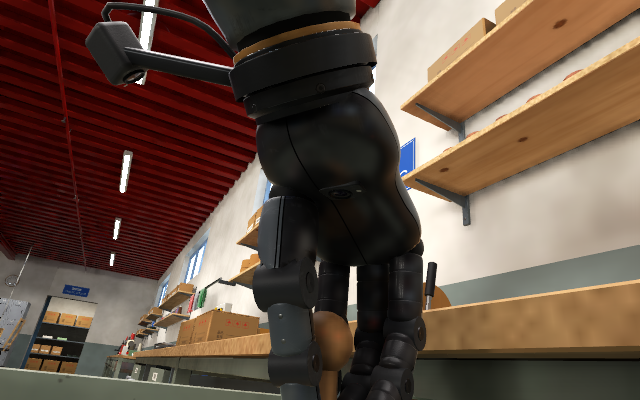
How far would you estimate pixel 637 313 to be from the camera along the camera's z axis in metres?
0.17

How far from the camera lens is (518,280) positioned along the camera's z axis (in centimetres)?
107.3

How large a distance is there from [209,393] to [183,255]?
8.10 meters

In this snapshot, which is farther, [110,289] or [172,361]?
[110,289]

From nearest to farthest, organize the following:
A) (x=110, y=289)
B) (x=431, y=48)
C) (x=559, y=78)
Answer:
1. (x=559, y=78)
2. (x=431, y=48)
3. (x=110, y=289)

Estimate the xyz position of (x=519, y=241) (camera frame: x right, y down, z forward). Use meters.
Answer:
(0.559, 0.116, 1.107)

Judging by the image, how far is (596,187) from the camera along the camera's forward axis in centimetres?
95.8

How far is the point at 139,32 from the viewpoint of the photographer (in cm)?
288.8

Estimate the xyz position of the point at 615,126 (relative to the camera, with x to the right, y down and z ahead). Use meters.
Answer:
(0.697, -0.173, 0.932)

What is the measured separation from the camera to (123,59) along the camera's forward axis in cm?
18.8

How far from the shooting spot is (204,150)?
14.915 feet

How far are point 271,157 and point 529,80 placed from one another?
1.31 metres

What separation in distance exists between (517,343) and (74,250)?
10933 millimetres

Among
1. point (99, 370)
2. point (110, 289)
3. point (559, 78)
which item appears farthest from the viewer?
point (110, 289)

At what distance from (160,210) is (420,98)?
575.1 centimetres

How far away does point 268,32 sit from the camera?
0.15 m

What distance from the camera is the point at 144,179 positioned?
17.390 feet

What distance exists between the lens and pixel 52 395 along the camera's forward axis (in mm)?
296

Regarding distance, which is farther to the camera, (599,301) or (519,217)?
(519,217)

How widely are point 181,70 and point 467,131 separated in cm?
139.6

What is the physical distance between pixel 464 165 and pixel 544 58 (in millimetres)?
386

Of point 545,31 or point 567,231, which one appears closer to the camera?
point 567,231

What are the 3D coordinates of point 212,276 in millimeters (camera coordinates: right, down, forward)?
(-1299, 924, 4772)
